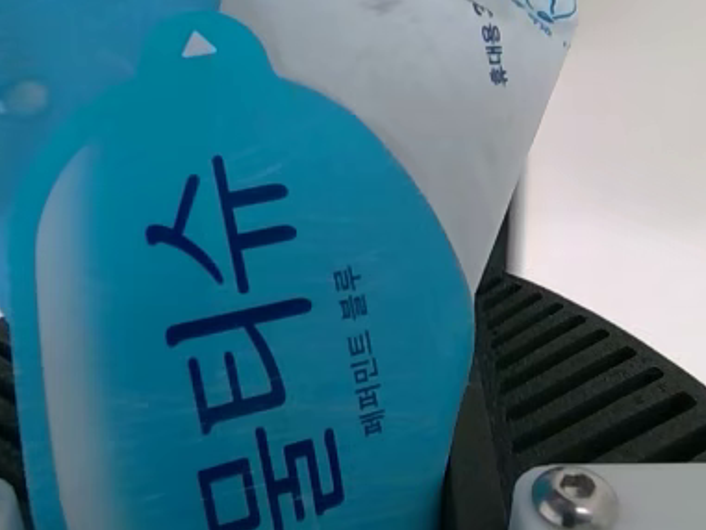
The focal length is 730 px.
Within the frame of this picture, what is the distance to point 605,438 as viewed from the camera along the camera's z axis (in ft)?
0.253

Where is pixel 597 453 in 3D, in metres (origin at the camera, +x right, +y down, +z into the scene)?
(0.025, 0.019, 0.076)

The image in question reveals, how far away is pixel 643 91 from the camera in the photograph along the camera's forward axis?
0.199 meters

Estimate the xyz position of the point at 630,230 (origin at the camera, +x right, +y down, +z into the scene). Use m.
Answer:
(0.080, -0.010, 0.208)

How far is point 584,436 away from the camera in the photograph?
0.077 metres

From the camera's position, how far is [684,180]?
0.204 meters

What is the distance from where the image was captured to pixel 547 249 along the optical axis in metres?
0.210

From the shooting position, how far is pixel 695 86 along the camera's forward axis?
198 mm

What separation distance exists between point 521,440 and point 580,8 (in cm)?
15.4

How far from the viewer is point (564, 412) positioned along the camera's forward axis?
3.18 inches

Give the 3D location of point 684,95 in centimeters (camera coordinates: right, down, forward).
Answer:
(9.2, -4.7, 19.9)

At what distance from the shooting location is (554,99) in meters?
0.202

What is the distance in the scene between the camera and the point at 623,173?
8.04 inches
